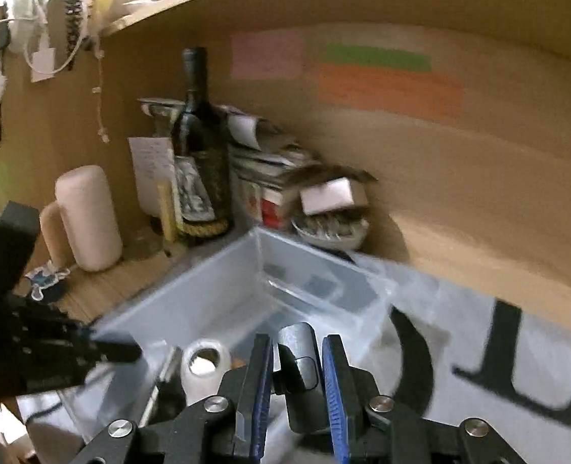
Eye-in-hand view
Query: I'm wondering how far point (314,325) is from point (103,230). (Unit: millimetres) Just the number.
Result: 324
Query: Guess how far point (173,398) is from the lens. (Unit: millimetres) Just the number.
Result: 218
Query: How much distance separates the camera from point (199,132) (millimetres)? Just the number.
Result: 354
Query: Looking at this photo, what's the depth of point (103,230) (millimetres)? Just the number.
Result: 400
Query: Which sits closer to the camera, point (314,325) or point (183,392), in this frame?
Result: point (183,392)
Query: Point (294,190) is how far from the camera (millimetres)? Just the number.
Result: 428
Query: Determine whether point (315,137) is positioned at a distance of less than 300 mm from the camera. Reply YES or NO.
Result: NO.
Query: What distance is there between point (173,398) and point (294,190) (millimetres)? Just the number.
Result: 303
